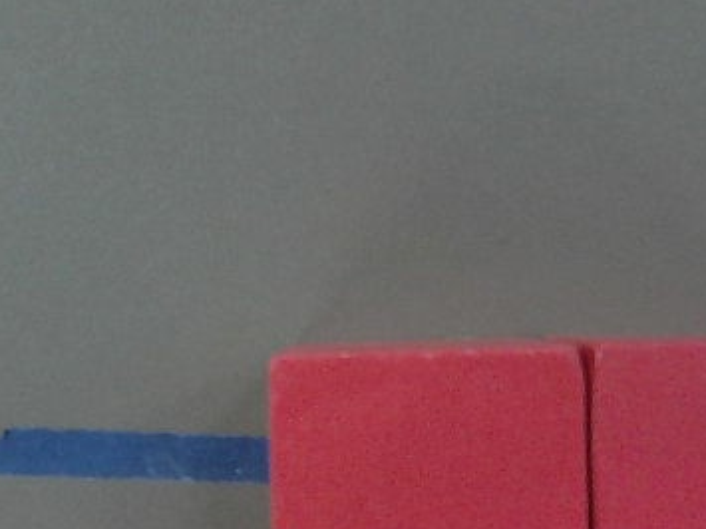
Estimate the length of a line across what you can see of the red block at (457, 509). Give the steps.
Actual size ≈ 4.9 cm
Edge pixels: (274, 514), (588, 506)
Size in pixels = √((588 - 274)² + (514 - 506)²) = 314 px
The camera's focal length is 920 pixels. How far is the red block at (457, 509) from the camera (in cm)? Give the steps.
Distance from the camera = focal length · actual size / size in pixels = 920 · 4.9 / 314 = 14.4 cm
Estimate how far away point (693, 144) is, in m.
0.192
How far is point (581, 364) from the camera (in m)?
0.146
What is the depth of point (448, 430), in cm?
14.5
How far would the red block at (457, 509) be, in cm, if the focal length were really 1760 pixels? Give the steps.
Distance from the camera = focal length · actual size / size in pixels = 1760 · 4.9 / 314 = 27.5 cm
